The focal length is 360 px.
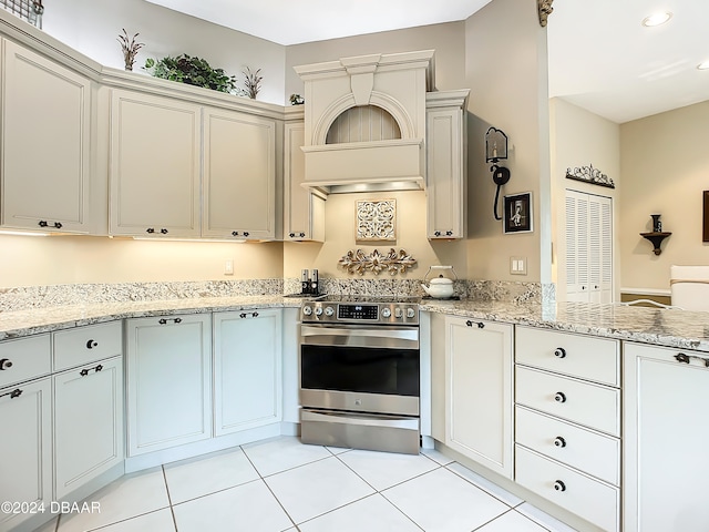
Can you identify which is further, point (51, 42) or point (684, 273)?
point (684, 273)

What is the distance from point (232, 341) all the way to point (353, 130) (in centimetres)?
180

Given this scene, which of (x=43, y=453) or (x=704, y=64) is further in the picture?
(x=704, y=64)

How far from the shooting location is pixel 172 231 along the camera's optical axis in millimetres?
2516

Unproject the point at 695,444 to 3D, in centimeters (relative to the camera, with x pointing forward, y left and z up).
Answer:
(123, -118, -62)

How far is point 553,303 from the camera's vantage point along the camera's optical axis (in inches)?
93.2

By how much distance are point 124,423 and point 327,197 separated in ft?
7.03

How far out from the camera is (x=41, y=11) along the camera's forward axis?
2.12m

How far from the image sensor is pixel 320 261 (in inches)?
123

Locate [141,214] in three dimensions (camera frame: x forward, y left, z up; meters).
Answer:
(2.41, 1.45, 0.35)

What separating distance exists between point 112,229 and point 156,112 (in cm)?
86

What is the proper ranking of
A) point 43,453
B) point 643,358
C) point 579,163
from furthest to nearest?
point 579,163
point 43,453
point 643,358

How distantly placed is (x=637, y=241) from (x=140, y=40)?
5.82 m

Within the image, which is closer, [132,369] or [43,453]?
[43,453]

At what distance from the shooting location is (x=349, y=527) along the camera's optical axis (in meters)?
1.64

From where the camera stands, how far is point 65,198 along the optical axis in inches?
82.0

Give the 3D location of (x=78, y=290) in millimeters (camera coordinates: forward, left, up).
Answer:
(2416, 1878, -169)

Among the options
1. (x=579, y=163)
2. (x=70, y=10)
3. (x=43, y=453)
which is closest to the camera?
(x=43, y=453)

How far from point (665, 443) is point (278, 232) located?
8.37 ft

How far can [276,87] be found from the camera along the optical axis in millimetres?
3213

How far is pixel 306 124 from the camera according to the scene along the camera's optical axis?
8.83 feet

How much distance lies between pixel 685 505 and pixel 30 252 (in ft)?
11.2

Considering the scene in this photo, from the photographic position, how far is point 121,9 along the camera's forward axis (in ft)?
8.75
